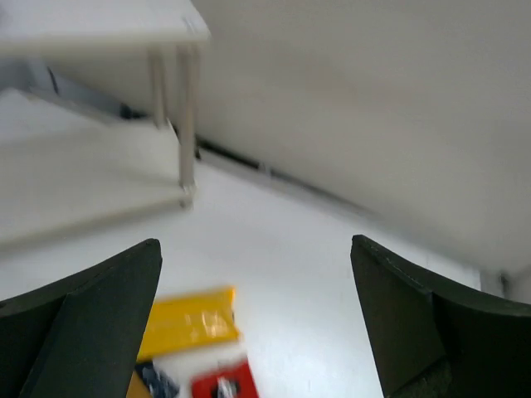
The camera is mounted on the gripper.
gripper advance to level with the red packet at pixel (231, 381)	1.3cm
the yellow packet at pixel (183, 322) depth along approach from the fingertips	8.6cm
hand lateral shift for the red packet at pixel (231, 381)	left: 4.2cm
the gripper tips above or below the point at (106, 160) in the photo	below
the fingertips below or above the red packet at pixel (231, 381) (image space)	above
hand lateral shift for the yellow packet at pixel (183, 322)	left: 11.3cm
